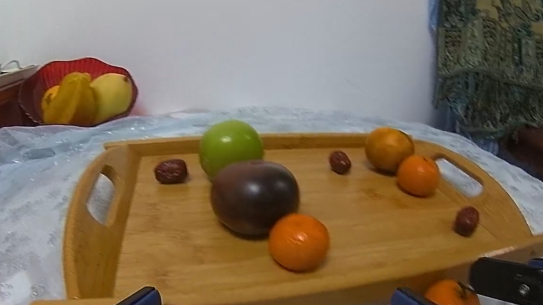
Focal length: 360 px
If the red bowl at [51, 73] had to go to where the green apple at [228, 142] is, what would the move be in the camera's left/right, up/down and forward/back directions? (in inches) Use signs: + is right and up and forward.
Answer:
[+15.3, -7.6, -9.5]
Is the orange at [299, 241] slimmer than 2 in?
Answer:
Yes.
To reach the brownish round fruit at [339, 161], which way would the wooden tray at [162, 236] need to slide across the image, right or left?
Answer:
right
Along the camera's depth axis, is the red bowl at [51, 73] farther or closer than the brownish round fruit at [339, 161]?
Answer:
farther
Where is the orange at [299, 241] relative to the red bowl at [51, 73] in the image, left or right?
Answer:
right
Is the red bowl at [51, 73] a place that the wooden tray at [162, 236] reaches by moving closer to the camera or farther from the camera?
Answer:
farther
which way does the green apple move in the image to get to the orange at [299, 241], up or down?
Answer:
down
